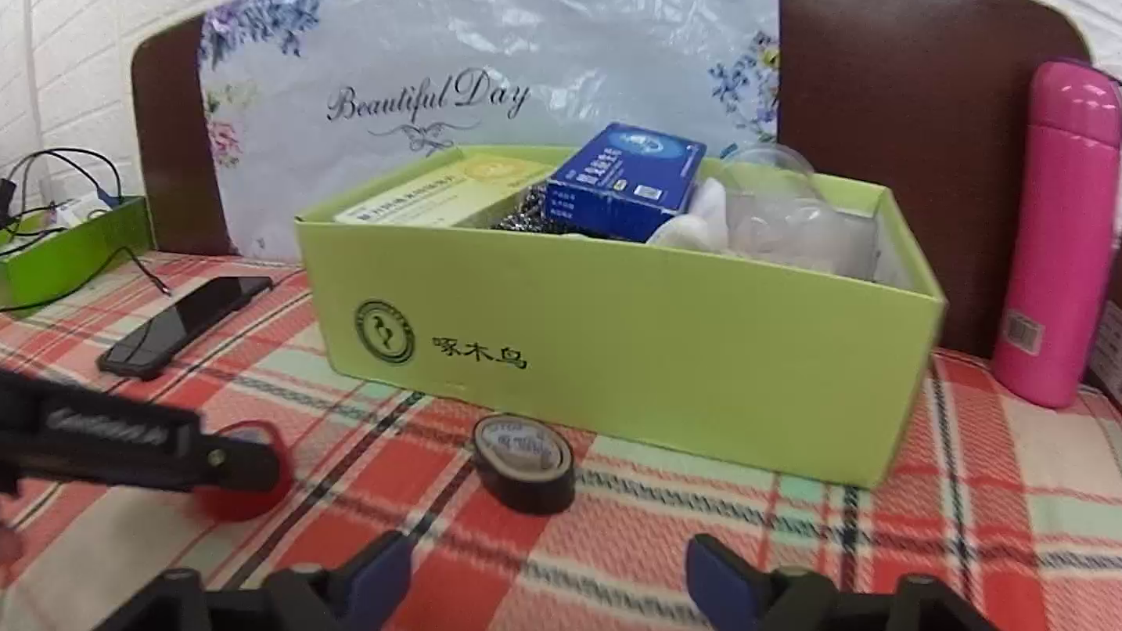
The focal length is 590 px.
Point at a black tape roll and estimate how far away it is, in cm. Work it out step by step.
Location: (523, 463)
Edges: (476, 465), (575, 465)
Apparent size = 575 − 476 = 99 px
Actual size ≈ 3.8 cm
Depth = focal length × actual size ÷ apparent size = 590 × 3.8 ÷ 99 = 22.6 cm
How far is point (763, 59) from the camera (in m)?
0.280
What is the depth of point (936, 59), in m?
0.235
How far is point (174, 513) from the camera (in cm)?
21.3
